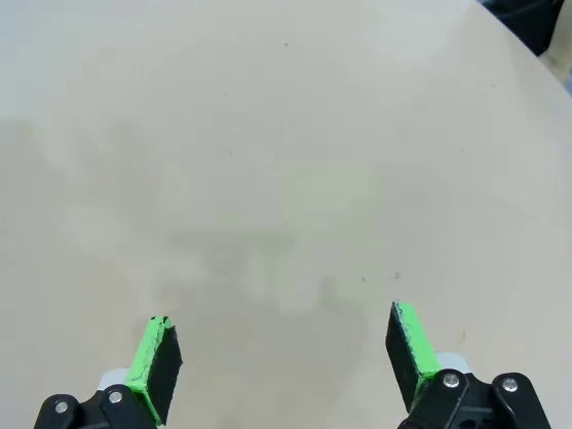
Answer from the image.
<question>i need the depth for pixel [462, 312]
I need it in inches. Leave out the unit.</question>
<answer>10.8</answer>
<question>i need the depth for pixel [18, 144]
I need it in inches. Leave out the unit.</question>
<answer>9.4</answer>
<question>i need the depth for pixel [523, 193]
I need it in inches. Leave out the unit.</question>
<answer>11.9</answer>
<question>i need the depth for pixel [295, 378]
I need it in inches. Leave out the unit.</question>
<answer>9.7</answer>
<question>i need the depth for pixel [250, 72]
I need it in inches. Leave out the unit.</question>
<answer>10.9</answer>
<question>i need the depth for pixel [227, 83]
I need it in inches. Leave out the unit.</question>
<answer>10.7</answer>
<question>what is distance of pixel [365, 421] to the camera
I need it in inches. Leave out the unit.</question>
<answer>9.8</answer>
